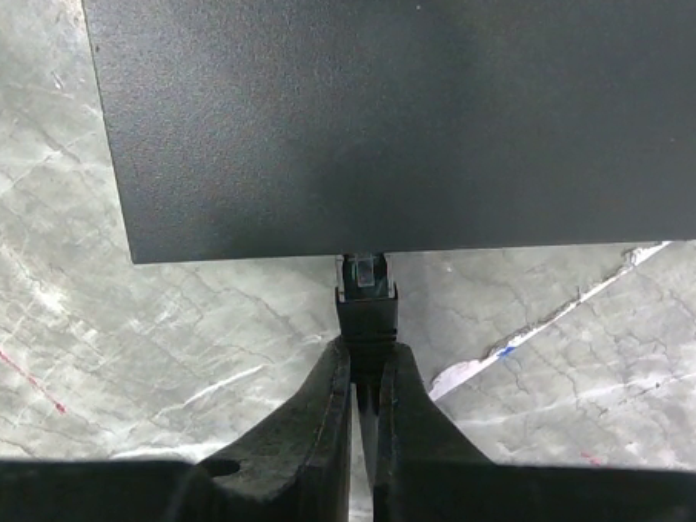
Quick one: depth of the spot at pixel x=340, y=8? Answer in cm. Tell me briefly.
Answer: Estimated at 9.8 cm.
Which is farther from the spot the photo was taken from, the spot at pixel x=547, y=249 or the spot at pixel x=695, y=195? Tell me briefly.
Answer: Probably the spot at pixel x=547, y=249.
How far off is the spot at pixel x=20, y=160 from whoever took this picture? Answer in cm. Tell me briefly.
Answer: Roughly 13.3 cm from the viewpoint.
